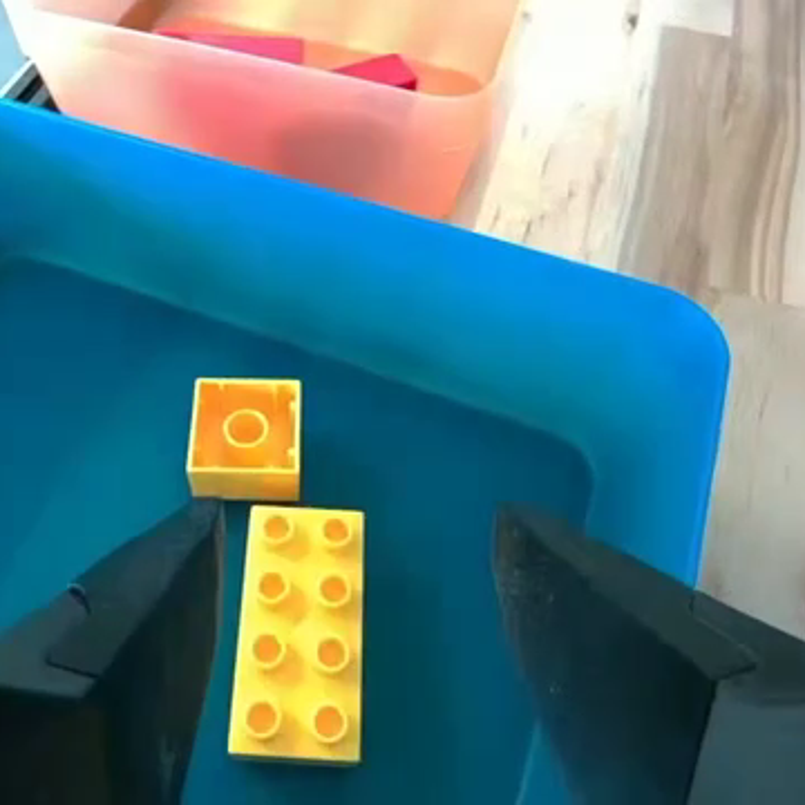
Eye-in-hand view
To grasp the long yellow eight-stud brick seen at 300,631, what opening width is needed?
[A] 1.9 cm [B] 3.1 cm
Answer:
[B]
Give me the longest visible dimension of the long yellow eight-stud brick seen at 300,631.
[A] 6.3 cm [B] 11.2 cm
Answer:
[A]
What's the length of the vector from the small square yellow brick seen at 247,437 to the translucent orange bin seen at 253,101?
[A] 12.0 cm [B] 8.4 cm
Answer:
[A]
